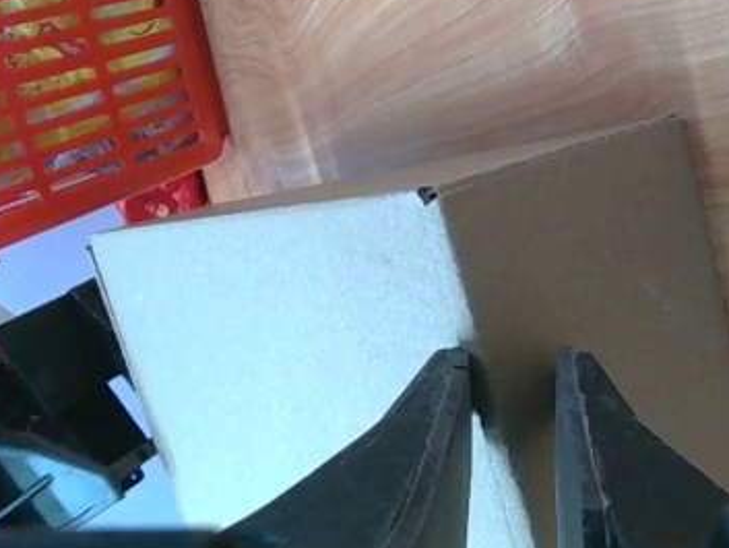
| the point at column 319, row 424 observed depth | 8.4in. |
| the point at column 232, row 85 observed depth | 21.4in. |
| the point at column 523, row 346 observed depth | 5.7in. |
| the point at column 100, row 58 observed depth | 21.2in. |
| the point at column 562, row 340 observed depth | 5.8in. |
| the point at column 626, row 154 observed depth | 6.1in. |
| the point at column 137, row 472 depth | 18.2in. |
